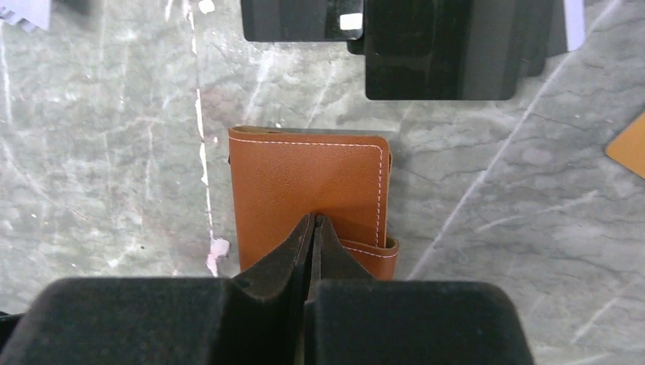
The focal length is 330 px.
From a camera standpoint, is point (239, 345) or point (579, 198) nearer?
point (239, 345)

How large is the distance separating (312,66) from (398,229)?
7.7 centimetres

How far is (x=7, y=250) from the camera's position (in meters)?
0.230

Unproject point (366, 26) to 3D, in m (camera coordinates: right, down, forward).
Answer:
(0.012, -0.049, 0.105)

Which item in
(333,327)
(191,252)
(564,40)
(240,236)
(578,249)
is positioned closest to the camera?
(333,327)

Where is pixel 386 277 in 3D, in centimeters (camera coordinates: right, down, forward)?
(2.4, 4.0, 13.8)

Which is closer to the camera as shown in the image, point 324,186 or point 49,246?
point 324,186

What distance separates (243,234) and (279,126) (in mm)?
56

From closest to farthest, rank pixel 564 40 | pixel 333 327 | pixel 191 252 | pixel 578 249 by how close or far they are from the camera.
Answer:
1. pixel 333 327
2. pixel 564 40
3. pixel 578 249
4. pixel 191 252

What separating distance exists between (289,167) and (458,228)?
0.074 m

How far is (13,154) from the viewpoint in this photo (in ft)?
0.624

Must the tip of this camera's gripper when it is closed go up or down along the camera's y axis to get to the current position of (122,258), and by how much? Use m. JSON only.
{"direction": "down", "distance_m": 0.029}

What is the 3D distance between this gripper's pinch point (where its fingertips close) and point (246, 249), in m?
0.040

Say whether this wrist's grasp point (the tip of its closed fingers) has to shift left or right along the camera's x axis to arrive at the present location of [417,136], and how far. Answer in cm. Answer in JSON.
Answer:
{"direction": "right", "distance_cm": 4.0}

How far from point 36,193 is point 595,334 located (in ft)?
0.991

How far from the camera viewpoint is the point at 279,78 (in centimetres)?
13.2

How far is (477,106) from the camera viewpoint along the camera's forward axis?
0.383 feet

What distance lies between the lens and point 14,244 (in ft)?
0.737

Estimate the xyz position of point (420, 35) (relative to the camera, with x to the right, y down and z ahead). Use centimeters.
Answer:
(2.9, -4.6, 10.4)

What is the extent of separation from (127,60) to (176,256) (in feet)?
0.346

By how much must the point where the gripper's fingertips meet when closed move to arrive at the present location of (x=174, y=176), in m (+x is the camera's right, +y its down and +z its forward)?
(-0.071, -0.021, 0.016)

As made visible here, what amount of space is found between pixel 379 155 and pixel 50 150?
7.18 inches

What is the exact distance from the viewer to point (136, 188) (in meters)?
0.175

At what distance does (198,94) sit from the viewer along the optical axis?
0.471 feet

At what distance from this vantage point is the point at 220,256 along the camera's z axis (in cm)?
17.8

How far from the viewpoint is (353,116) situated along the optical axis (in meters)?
0.130

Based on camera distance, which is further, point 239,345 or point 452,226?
point 452,226
